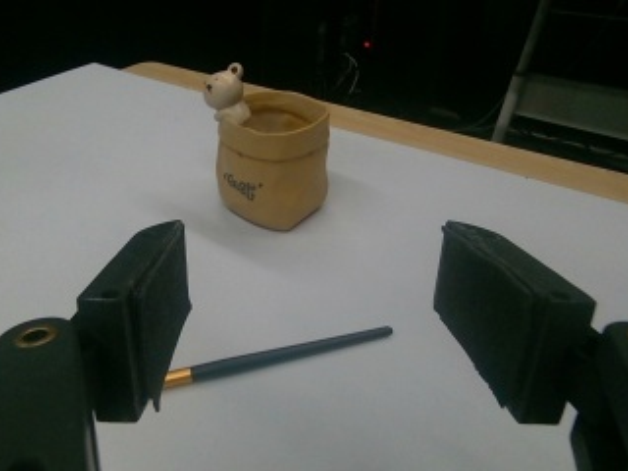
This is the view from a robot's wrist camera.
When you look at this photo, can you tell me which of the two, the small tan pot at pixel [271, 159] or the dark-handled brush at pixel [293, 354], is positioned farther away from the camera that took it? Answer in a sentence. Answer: Between the small tan pot at pixel [271, 159] and the dark-handled brush at pixel [293, 354], the one lying at greater depth is the small tan pot.
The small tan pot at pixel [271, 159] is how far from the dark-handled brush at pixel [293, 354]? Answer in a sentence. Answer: The real-world distance between the dark-handled brush at pixel [293, 354] and the small tan pot at pixel [271, 159] is approximately 12.1 centimeters.
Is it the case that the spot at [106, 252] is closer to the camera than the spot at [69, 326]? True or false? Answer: false
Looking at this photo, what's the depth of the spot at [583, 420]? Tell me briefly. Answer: The depth of the spot at [583, 420] is 7.1 centimeters.
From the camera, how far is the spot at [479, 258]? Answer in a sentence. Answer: The range from the camera to the spot at [479, 258] is 8.9 centimeters.
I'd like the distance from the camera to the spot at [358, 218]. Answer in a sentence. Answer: From the lens, the spot at [358, 218] is about 32.6 centimeters away.
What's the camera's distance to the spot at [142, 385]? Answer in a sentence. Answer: Looking through the camera, the spot at [142, 385] is about 7.1 centimeters away.
